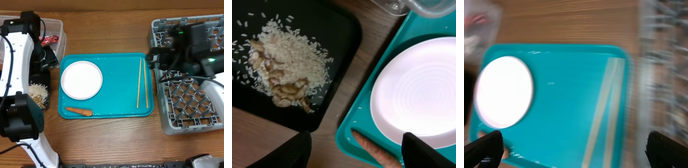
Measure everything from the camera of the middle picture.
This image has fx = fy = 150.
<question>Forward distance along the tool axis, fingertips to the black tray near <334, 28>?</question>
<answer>14.1 centimeters.</answer>
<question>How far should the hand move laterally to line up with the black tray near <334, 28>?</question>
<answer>Left: 3.0 centimeters.</answer>
